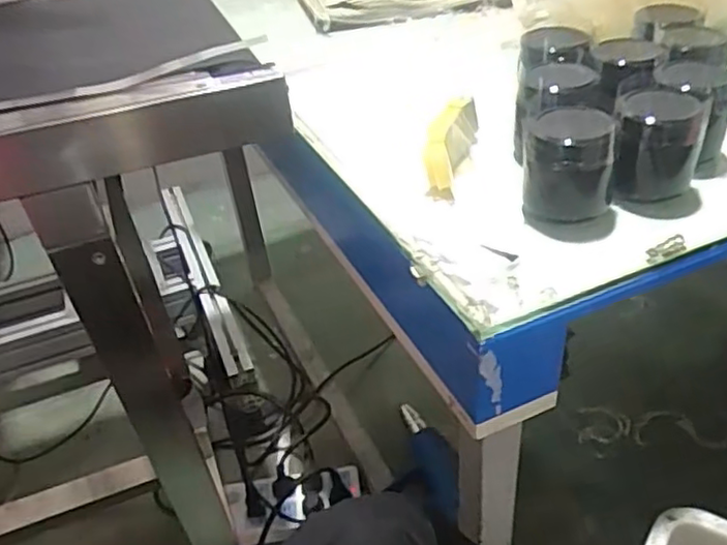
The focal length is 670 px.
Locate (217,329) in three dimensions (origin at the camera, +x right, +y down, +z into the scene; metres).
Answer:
(-0.237, 0.095, 1.115)

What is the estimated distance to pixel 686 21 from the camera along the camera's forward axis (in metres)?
0.633

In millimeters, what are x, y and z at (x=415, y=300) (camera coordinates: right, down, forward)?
(57, 31, 730)

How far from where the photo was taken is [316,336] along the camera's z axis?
1.488 meters

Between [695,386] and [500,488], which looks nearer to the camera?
[500,488]

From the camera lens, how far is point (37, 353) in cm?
112.4

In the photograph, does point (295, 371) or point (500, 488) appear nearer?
point (500, 488)

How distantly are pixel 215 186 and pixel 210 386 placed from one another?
2.010ft

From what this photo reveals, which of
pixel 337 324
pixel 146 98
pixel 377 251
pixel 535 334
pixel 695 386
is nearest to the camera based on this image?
pixel 535 334

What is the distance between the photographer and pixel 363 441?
1056 mm

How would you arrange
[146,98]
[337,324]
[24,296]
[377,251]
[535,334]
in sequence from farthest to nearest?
[337,324], [24,296], [377,251], [146,98], [535,334]

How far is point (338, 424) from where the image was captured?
1047 mm

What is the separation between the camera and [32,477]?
1.064m

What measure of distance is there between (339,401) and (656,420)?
0.517 metres

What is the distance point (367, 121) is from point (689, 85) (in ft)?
1.472

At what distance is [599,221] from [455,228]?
47.2 cm

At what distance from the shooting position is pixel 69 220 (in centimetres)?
53.7

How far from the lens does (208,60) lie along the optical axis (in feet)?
1.782

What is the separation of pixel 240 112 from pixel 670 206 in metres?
0.345

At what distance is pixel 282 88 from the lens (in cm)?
54.9

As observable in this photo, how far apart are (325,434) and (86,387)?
1.483 ft

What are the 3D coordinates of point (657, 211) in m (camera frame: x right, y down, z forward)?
(0.229, -0.047, 0.514)
